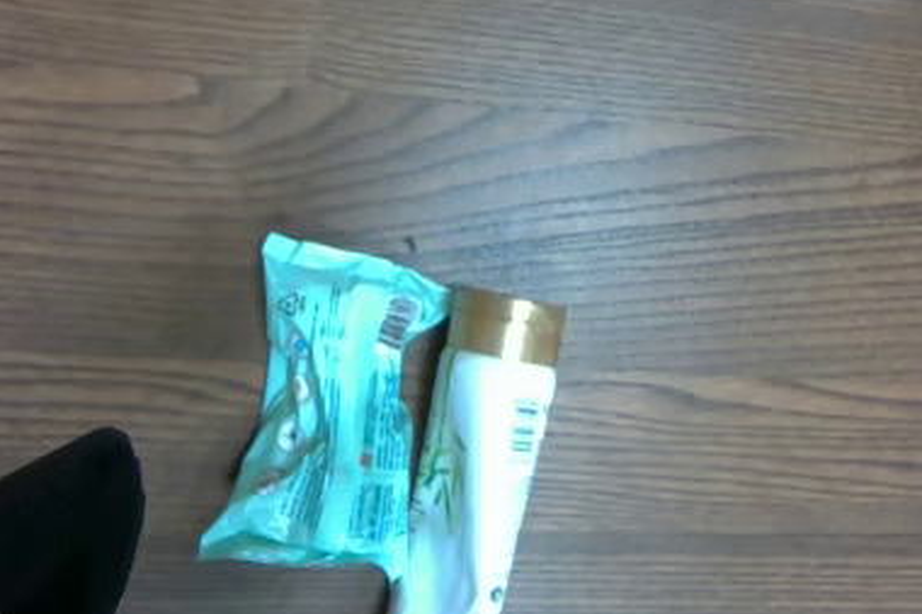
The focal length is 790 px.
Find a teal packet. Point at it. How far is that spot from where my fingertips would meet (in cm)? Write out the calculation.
Where the fingertips would meet: at (536, 475), depth: about 9.5 cm
Teal packet: at (314, 513), depth: about 30.4 cm
Forward = object depth - fingertip depth = 30.4 - 9.5 = 20.9 cm
Right of the fingertips: about -8.8 cm
Down from the fingertips: about 8.9 cm
Straight-line distance = sqrt(forward^2 + right^2 + down^2) = sqrt(20.9^2 + (-8.8)^2 + 8.9^2) = 24.4 cm
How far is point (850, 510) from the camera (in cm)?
38.2
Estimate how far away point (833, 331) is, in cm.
39.1
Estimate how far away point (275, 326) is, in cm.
32.3
